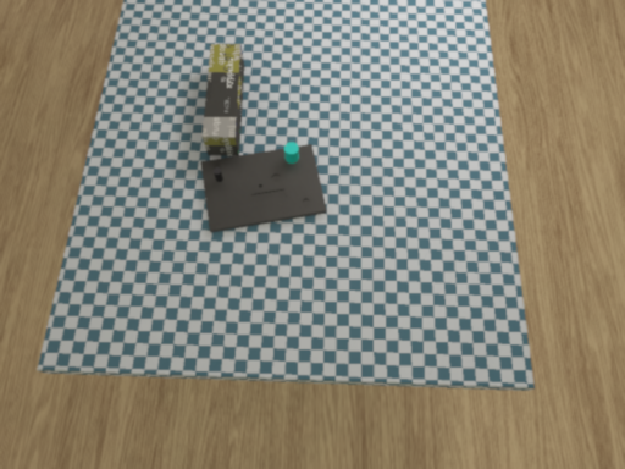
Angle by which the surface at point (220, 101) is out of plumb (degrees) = 90
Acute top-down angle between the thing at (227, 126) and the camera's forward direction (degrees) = 2
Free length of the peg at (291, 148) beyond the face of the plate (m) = 0.028
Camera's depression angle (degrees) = 67
